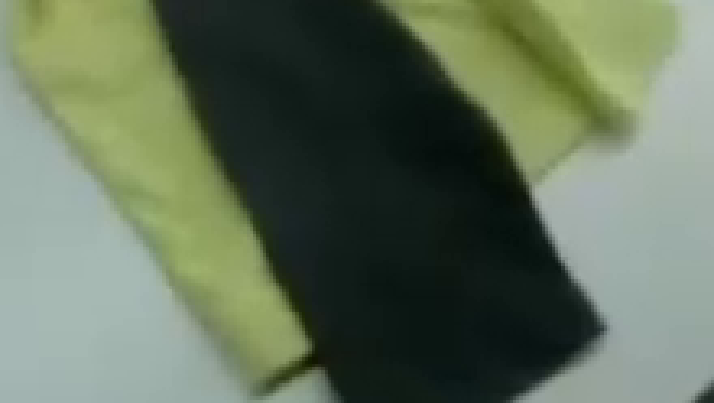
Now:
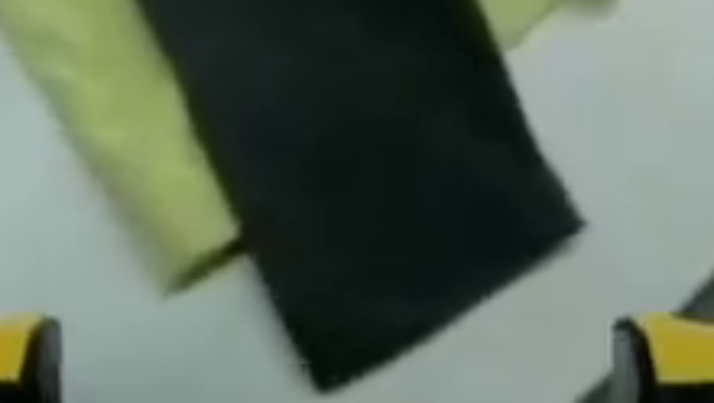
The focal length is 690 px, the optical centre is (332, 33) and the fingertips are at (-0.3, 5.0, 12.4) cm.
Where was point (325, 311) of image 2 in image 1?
out of view
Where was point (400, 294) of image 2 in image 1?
[447, 395]
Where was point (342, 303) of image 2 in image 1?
out of view
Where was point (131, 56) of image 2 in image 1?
[212, 205]
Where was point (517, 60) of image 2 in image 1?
[543, 194]
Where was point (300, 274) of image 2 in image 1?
[362, 382]
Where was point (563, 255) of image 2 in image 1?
[588, 357]
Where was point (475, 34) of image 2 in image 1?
[505, 176]
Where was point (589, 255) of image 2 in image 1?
[611, 356]
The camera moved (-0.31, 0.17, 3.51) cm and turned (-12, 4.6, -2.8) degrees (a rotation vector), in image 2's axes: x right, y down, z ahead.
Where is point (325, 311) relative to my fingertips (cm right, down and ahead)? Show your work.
Match in image 1: out of view, so can't triangulate
Depth ≈ 15.0 cm
Right of the camera ≈ -0.1 cm
Down from the camera ≈ 6.4 cm
From the fingertips = (right, down, depth) − fingertips = (-0.1, 6.4, 15.0) − (-0.3, 5.0, 12.4) = (0.2, 1.4, 2.6) cm
Between the fingers? no
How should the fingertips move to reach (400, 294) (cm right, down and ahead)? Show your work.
Match in image 1: (447, 395)
Lens distortion: too large to triangulate
Depth ≈ 15.7 cm
Right of the camera ≈ 1.6 cm
Down from the camera ≈ 6.3 cm
From the fingertips = (right, down, depth) − fingertips = (1.6, 6.3, 15.7) − (-0.3, 5.0, 12.4) = (1.9, 1.3, 3.3) cm
Between the fingers? no
